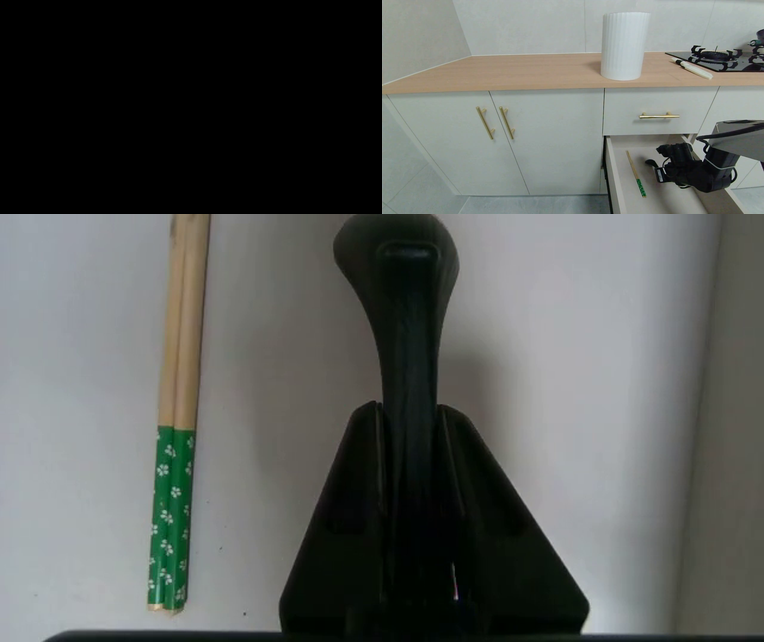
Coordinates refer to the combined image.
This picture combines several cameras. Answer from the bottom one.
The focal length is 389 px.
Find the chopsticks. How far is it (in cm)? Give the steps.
Position in the image: (179, 417)
Edges: (159, 411), (197, 414)
Size in the image = sqrt((197 - 159)^2 + (414 - 411)^2) = 38 px
Real size: about 1.5 cm
Depth = focal length * real size / size in the image = 389 * 1.5 / 38 = 15.4 cm
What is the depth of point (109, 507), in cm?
16.6
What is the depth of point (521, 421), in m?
0.169
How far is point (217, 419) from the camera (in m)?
0.164
